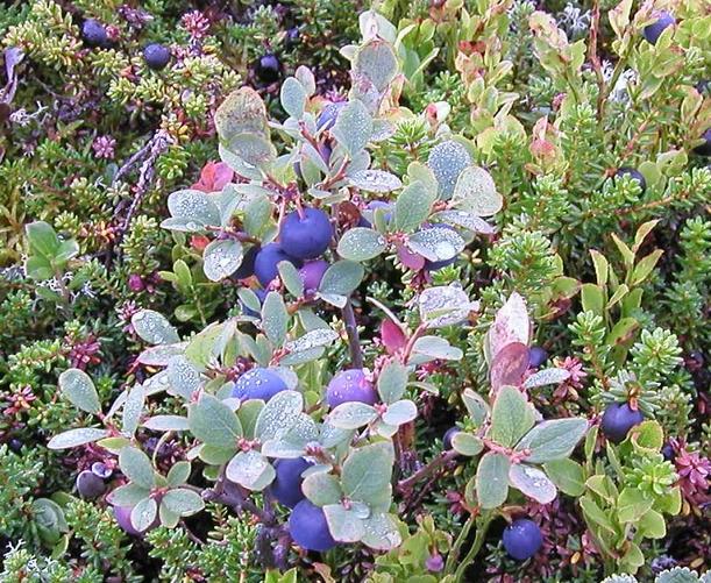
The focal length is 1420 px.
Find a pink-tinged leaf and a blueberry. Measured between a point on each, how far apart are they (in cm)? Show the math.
Pink-tinged leaf: at (509, 326), depth ≈ 24.7 cm
Blueberry: at (258, 384), depth ≈ 23.4 cm
Difference across the image ≈ 4.4 cm
Depth difference = 24.7 − 23.4 = 1.3 cm
Distance = √(difference across the image² + depth difference²) = √(4.4² + 1.3²) = 4.6 cm
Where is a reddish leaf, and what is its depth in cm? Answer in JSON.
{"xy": [509, 365], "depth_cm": 24.0}
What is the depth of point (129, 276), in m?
0.342
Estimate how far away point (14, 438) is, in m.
0.322
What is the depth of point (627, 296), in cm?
30.1
